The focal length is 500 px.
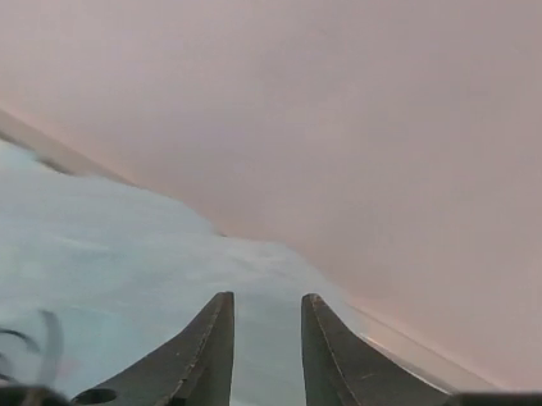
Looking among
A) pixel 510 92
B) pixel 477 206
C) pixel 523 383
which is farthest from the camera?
pixel 523 383

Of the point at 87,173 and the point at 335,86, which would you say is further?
the point at 87,173

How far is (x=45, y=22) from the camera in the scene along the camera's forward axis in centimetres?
36.0

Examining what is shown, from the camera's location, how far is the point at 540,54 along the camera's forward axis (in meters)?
0.239

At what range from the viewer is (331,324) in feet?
0.375

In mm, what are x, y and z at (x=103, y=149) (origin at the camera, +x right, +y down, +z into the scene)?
(-144, -46, 434)

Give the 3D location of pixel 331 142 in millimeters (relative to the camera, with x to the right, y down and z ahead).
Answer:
(39, -38, 326)

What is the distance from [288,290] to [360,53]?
0.216 metres

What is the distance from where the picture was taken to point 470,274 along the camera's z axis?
13.89 inches

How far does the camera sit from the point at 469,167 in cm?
29.5

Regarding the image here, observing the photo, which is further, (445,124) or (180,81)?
(180,81)

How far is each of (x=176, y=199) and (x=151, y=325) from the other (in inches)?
4.51

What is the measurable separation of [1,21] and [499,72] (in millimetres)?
343

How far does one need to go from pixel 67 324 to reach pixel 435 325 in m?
0.298

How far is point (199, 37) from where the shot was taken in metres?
0.315

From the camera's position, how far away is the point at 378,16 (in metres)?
0.260

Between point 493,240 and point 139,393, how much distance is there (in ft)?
0.978

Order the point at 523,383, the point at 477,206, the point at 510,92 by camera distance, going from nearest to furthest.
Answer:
the point at 510,92
the point at 477,206
the point at 523,383

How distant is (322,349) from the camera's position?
0.100 metres

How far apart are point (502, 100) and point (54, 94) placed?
1.089ft

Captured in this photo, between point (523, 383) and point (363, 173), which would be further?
point (523, 383)

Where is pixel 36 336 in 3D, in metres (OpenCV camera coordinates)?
(-0.182, 0.103, 0.379)

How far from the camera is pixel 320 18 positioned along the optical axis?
27.4 cm
